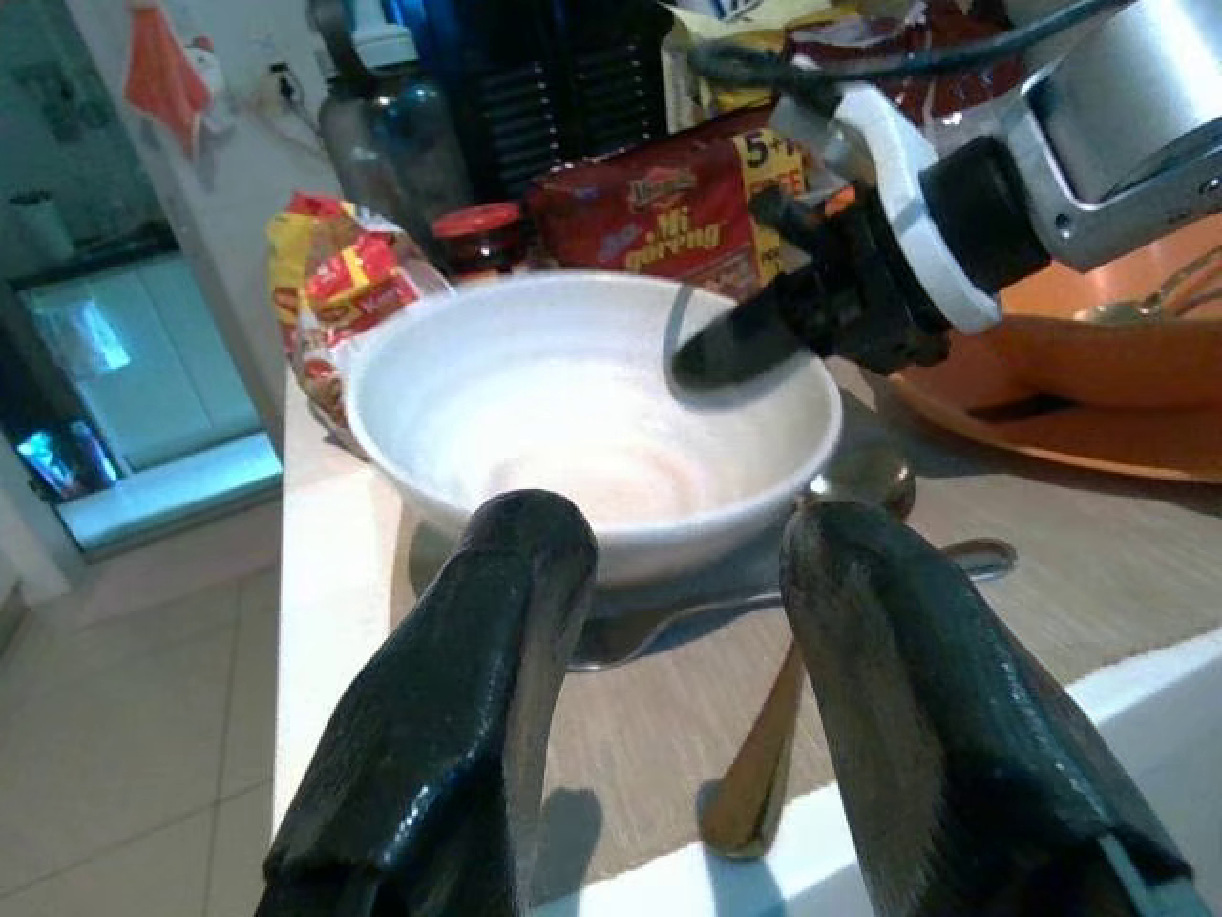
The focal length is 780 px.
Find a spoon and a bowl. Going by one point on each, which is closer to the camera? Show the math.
Spoon: pixel (764, 744), depth ≈ 22.2 cm
Bowl: pixel (573, 430), depth ≈ 33.6 cm
Depths: 22.2 < 33.6
Closer to the camera: spoon
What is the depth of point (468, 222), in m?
0.521
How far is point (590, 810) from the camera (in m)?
0.215
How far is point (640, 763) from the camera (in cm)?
22.6
